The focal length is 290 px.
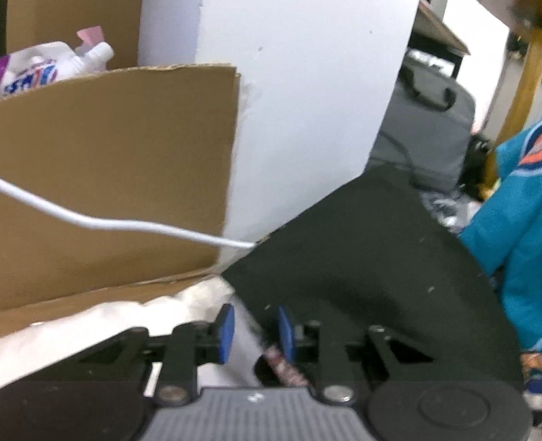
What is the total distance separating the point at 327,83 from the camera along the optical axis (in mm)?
274

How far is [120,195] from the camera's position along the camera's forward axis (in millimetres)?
218

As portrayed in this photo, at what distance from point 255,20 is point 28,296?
15.22 inches

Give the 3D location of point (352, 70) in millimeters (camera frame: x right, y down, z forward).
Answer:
(91, -168, 276)

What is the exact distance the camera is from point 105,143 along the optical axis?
185 millimetres

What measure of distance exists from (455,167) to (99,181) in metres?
0.75

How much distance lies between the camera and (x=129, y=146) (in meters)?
0.20

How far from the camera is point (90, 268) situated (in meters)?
0.26

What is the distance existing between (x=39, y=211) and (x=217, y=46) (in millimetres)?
212

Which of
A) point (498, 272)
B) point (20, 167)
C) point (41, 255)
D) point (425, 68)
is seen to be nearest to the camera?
point (20, 167)

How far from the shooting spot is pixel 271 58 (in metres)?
0.23

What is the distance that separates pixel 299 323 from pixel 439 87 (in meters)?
0.68

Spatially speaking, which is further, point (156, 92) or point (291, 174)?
point (291, 174)

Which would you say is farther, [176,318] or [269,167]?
[269,167]

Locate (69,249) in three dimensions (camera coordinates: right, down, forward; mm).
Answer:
(-203, 25, 233)

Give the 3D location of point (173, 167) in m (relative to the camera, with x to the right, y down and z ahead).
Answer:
(-0.082, -0.046, 0.228)

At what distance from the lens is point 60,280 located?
0.25m

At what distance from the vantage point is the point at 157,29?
0.879 feet

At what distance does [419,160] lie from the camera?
1.975 ft

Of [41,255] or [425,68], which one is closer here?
[41,255]

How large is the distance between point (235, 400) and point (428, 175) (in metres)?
0.71

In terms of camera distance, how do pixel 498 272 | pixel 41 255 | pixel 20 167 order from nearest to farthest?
pixel 20 167 → pixel 41 255 → pixel 498 272

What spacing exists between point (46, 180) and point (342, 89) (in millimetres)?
306
